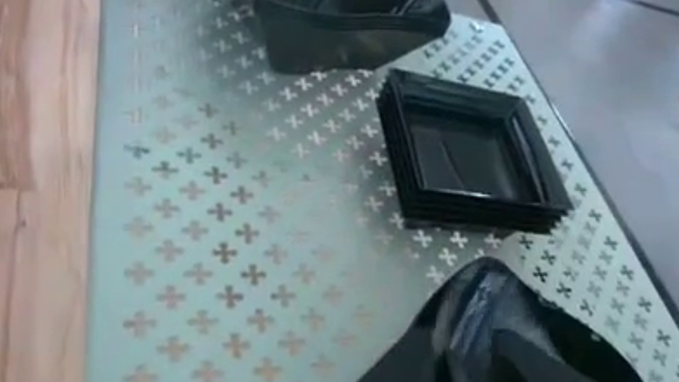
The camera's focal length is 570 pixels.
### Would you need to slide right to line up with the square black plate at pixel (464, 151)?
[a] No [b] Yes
b

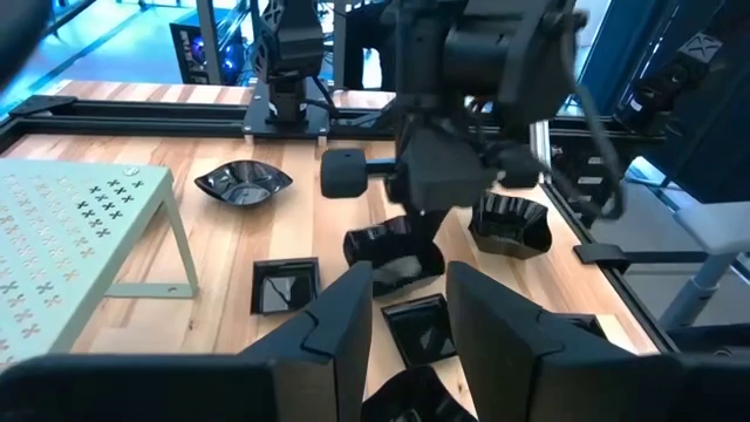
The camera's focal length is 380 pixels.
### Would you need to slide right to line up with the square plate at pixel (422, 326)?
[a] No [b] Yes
b

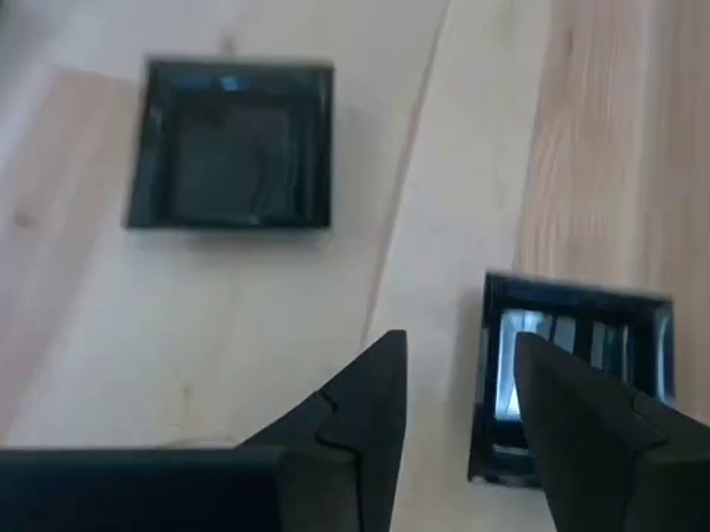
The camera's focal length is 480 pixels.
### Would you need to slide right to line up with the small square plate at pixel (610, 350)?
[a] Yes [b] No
a

